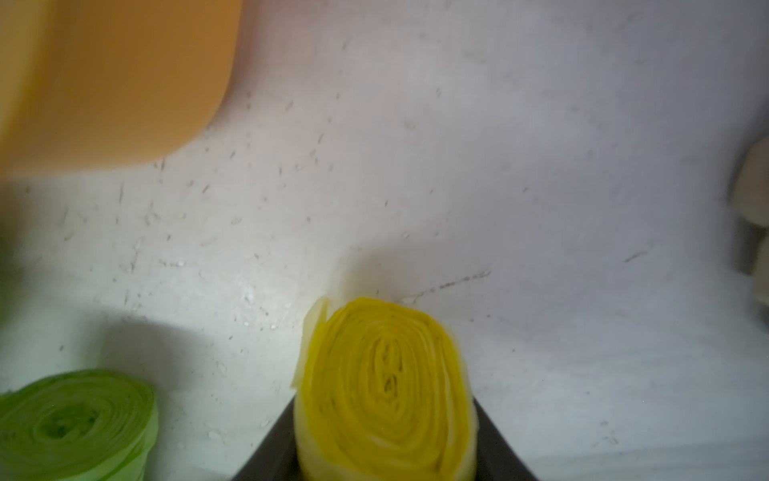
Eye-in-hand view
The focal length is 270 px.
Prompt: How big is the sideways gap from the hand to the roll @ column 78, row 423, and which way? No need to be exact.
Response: Looks like 0.12 meters left.

